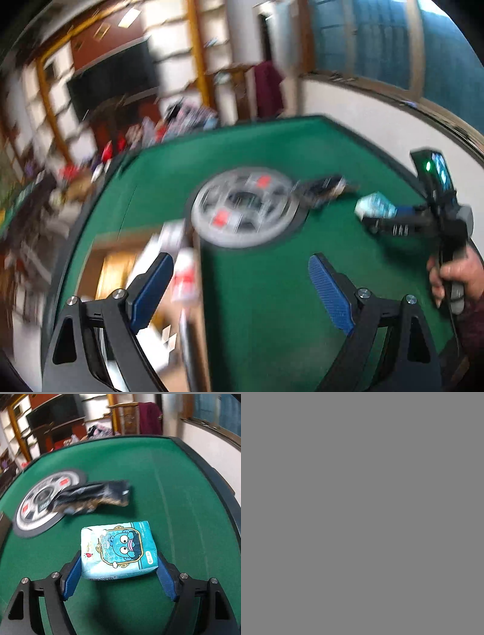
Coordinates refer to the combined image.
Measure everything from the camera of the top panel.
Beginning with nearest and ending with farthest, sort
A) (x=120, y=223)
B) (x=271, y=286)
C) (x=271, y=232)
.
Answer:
1. (x=271, y=286)
2. (x=271, y=232)
3. (x=120, y=223)

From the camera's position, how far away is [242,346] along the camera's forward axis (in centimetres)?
16.1

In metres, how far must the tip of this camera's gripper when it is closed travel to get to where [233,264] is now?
0.126

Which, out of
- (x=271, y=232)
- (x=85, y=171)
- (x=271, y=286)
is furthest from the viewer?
(x=85, y=171)

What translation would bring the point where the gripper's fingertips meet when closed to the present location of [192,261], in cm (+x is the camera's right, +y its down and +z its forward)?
(-6.0, 3.8, 8.6)

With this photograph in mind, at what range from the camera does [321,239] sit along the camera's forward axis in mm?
257

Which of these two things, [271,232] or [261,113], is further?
[261,113]

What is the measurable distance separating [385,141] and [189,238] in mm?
1373

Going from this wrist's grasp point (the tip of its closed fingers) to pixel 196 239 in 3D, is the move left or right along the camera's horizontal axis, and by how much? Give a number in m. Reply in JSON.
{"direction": "left", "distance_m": 0.058}

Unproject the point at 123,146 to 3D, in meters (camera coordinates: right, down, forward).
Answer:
(-1.506, -0.733, 1.955)

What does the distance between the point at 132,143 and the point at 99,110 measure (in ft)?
4.819

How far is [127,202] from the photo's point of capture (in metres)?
0.384

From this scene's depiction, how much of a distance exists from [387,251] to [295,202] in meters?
0.184

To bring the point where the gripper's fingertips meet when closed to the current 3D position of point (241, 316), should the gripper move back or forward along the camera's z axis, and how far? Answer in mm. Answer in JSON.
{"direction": "forward", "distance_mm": 59}

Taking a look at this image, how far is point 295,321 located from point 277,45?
202.0cm

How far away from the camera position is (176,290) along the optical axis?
0.186 metres

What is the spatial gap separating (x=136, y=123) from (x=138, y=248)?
7.280ft

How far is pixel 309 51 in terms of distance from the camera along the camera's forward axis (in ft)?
4.523

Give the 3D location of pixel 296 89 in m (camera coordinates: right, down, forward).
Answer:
(0.614, -1.264, 1.717)

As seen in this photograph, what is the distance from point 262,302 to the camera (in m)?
0.200

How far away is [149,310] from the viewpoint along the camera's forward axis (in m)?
0.071

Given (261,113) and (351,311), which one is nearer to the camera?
(351,311)

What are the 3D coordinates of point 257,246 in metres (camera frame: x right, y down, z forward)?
(0.023, 0.063, 0.264)

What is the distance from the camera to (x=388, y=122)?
862 millimetres

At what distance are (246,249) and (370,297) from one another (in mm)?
207

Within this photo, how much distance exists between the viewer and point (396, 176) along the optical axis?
343 millimetres

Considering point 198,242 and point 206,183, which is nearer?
point 198,242
